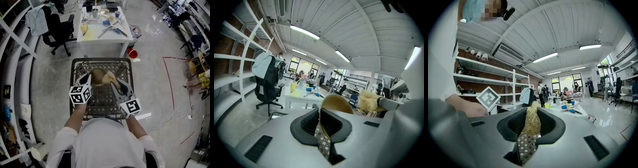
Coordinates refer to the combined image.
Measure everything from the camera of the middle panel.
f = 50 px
depth from camera for the bowl at [337, 103]
1: 0.4 feet
2: 0.7 feet
1
Find the depth of pixel [348, 55].
1: 26.7 feet
2: 48.6 feet
3: 8.1 feet
4: 14.7 feet
3
Depth of pixel [313, 82] from the viewer?
1: 19.3 feet
2: 8.8 feet
2
